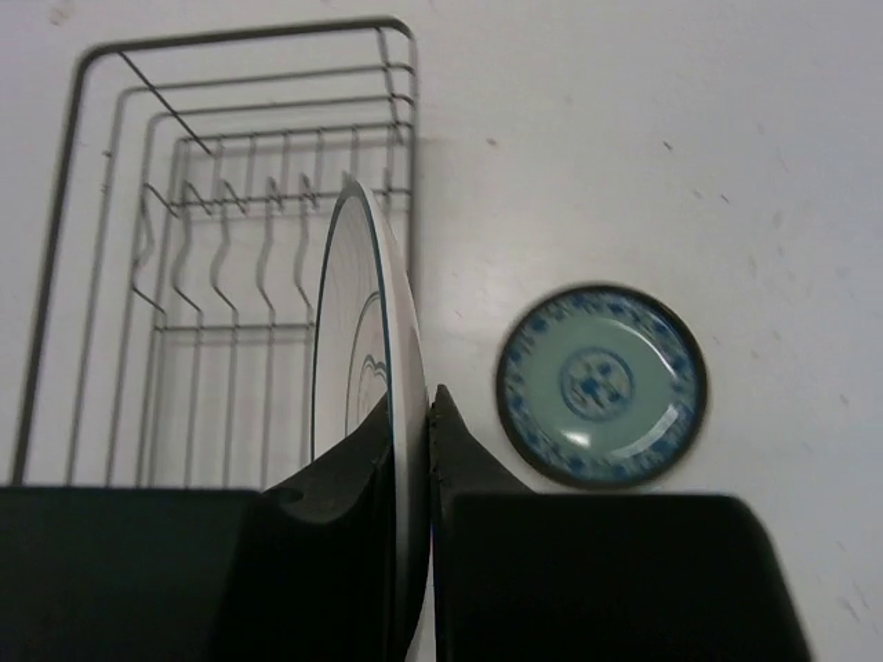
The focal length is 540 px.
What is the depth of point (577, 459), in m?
0.387
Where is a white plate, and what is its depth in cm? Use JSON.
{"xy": [366, 320], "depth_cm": 20.0}
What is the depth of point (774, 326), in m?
0.402
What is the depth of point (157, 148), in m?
0.498
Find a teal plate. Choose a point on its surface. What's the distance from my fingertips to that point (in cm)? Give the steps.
Where the fingertips would meet: at (418, 399), depth ≈ 14.9 cm
Teal plate: at (602, 379), depth ≈ 39.9 cm
Ahead = object depth − fingertip depth = 39.9 − 14.9 = 25.0 cm
Right of the fingertips ≈ 12.5 cm
Down from the fingertips ≈ 1.4 cm
Distance = √(ahead² + right² + down²) = √(25.0² + 12.5² + 1.4²) = 28.0 cm
